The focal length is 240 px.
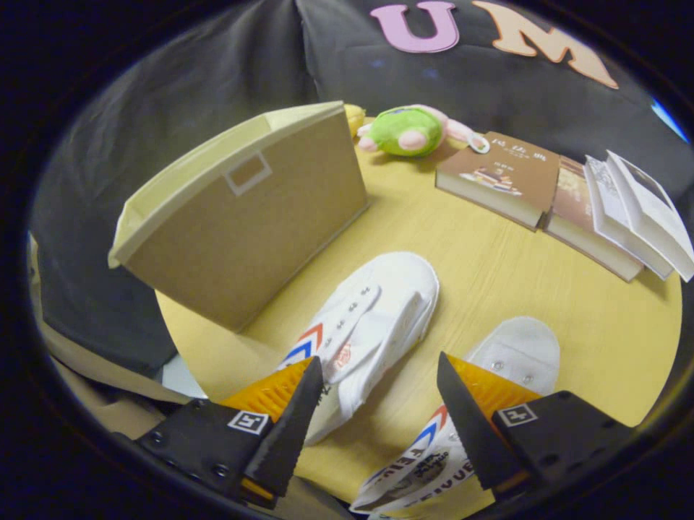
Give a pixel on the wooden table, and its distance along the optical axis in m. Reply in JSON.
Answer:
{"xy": [490, 267], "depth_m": 0.224}

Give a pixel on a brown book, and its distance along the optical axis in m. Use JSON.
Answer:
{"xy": [501, 177], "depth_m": 0.263}

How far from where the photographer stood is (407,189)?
0.339 metres

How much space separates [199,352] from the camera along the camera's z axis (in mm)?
241

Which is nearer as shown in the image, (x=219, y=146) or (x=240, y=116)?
(x=219, y=146)

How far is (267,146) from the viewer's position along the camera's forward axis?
17.8 cm

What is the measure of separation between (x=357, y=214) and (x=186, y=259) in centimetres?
22.9

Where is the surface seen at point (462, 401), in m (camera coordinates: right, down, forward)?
(0.052, 0.077, 0.083)

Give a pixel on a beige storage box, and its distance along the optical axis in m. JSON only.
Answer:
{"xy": [251, 217], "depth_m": 0.207}

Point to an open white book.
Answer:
(642, 213)

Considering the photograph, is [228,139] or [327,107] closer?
[327,107]

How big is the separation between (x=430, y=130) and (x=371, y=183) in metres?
0.143

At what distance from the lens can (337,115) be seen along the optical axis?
0.209 meters

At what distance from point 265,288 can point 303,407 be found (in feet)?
0.604

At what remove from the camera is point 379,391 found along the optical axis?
0.177m

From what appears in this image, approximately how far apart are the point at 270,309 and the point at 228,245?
101mm

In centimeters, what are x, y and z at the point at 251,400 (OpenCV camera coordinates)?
(-4.9, 7.4, 8.7)

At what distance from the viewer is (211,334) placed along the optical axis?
10.01 inches

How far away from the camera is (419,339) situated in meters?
0.194

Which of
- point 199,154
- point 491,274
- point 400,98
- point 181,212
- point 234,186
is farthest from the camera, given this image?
point 400,98

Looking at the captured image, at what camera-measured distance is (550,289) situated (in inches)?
7.23
